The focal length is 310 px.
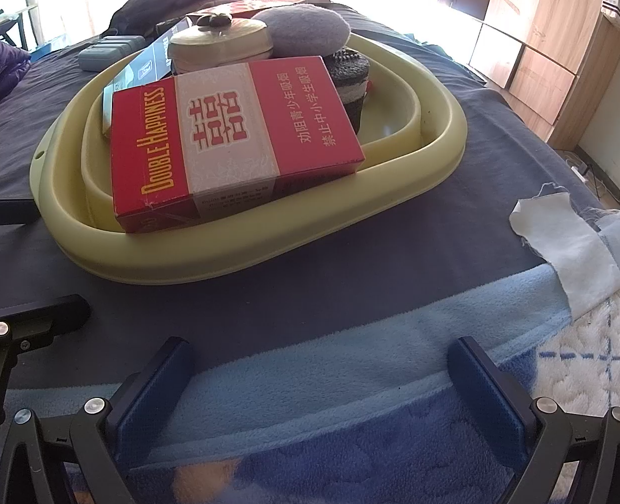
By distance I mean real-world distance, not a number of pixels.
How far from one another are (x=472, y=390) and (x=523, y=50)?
174.0cm

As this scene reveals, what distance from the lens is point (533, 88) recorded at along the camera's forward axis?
42.30 inches

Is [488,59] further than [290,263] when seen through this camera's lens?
Yes

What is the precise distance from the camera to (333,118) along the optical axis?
0.114m

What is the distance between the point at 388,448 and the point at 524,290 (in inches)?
4.40

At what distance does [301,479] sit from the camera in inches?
3.62

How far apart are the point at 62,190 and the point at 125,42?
1.387ft

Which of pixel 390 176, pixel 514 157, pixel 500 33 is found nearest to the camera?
pixel 390 176

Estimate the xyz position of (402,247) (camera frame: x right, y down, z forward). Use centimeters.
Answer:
(4.9, -0.2, 15.7)

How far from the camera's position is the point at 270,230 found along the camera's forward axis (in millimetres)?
107

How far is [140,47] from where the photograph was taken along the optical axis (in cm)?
36.1

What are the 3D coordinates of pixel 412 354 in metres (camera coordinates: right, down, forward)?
(0.044, 0.045, 0.123)

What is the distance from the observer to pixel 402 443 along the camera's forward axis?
10.1cm

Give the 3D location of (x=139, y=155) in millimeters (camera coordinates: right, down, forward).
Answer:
(-63, -35, 97)

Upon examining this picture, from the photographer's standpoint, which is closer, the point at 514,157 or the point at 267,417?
the point at 267,417

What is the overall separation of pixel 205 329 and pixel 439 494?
0.408ft

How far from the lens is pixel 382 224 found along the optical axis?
165 millimetres

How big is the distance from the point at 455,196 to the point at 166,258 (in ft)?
0.559

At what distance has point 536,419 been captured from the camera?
0.062m

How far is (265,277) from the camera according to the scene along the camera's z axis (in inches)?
5.79

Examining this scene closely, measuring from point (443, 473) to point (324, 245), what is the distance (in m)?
0.123

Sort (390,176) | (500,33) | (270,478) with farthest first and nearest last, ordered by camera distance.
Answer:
(500,33)
(390,176)
(270,478)

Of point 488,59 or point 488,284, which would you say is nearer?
point 488,284
